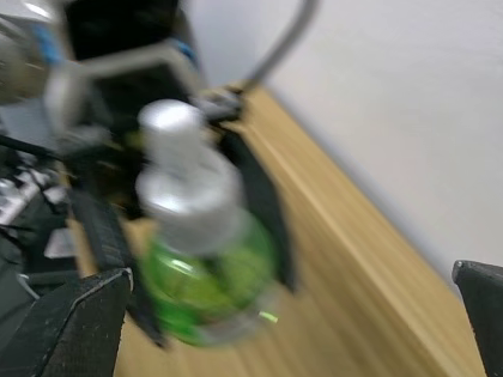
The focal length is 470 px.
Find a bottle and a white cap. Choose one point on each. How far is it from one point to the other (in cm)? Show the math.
Bottle: pixel (208, 271), depth ≈ 14.8 cm
White cap: pixel (189, 187), depth ≈ 13.1 cm
Gap in the image plane ≈ 2.5 cm
Depth gap = 14.8 - 13.1 = 1.7 cm
Total distance = √(gap in the image plane² + depth gap²) = √(2.5² + 1.7²) = 3.0 cm
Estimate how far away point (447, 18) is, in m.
0.33
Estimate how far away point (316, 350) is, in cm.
34.3
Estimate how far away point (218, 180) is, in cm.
13.3
